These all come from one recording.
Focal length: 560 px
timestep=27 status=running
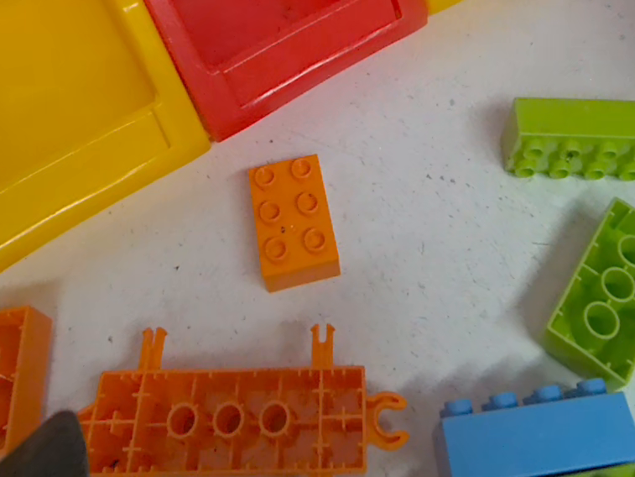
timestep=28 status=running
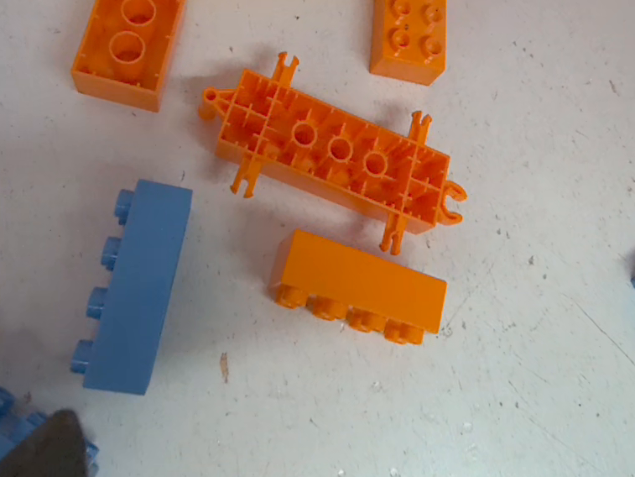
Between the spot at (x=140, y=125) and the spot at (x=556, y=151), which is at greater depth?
The spot at (x=556, y=151).
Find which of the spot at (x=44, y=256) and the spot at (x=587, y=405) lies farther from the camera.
The spot at (x=587, y=405).
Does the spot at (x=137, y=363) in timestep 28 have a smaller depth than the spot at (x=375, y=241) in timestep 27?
Yes.
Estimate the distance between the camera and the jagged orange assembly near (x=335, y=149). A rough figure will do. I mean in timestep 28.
240 mm.
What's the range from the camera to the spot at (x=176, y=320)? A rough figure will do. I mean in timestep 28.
231 mm.
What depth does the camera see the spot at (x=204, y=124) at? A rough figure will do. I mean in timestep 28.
243 mm.
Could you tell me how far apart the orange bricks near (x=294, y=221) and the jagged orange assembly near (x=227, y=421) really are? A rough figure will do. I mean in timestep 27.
74 mm.
